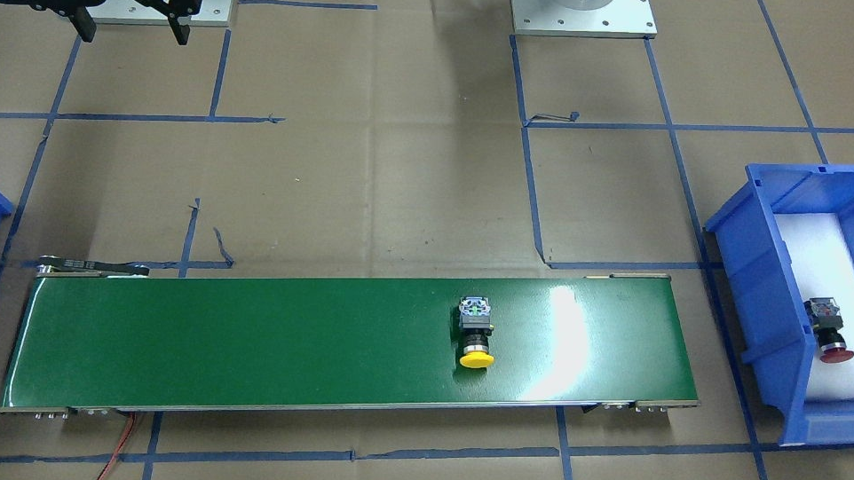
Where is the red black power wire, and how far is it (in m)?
(124, 440), 0.727 m
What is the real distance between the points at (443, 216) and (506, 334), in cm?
21.0
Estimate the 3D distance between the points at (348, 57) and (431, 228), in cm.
33.8
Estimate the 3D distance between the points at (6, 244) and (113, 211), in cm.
13.9
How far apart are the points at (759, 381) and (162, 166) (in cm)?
86.9
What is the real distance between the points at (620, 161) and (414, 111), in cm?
33.3
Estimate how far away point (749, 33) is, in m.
1.106
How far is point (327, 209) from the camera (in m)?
0.893
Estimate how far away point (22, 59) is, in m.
0.999
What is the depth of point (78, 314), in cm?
73.4
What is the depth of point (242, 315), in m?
0.745
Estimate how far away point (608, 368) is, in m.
0.734
